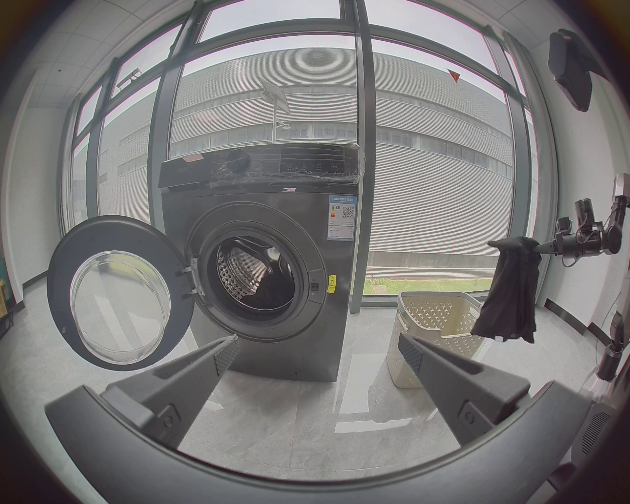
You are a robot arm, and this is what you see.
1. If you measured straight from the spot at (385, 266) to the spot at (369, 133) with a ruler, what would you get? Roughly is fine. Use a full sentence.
The vector from the spot at (385, 266) to the spot at (369, 133) has a length of 84 centimeters.
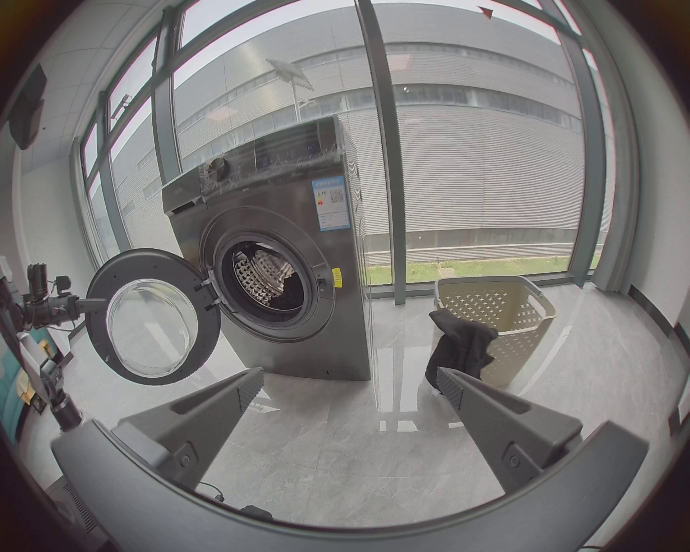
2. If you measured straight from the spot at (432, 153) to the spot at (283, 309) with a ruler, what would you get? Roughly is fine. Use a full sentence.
The vector from the spot at (432, 153) to the spot at (283, 309) has a length of 100 centimeters.
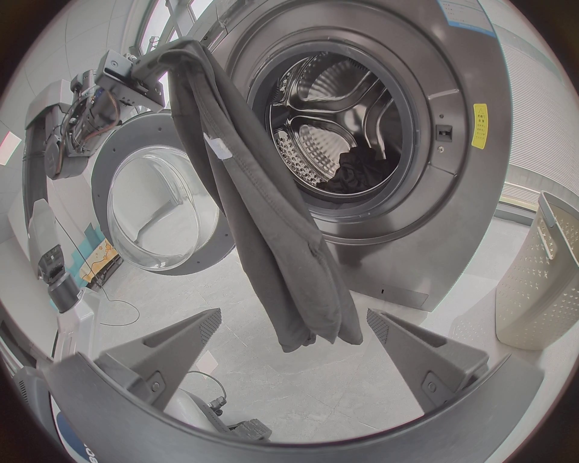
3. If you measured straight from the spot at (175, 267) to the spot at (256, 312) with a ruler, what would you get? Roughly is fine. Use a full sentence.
The vector from the spot at (175, 267) to the spot at (256, 312) has a length of 33 centimeters.
